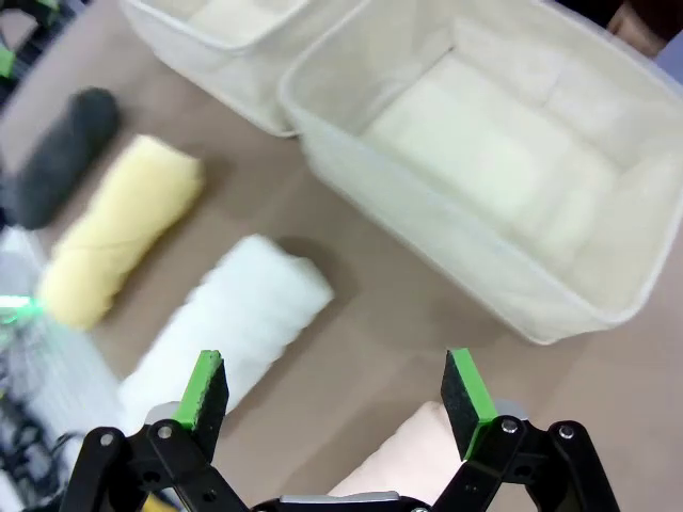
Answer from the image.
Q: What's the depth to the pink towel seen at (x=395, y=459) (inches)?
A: 10.0 inches
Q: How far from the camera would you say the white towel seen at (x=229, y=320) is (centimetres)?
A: 28.5 centimetres
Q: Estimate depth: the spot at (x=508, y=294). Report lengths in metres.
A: 0.262 metres
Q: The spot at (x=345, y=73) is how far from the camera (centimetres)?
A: 30.7 centimetres
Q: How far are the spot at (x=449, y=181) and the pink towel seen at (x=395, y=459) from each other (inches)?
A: 9.8 inches
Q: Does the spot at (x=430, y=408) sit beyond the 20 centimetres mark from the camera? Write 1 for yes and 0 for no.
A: 1
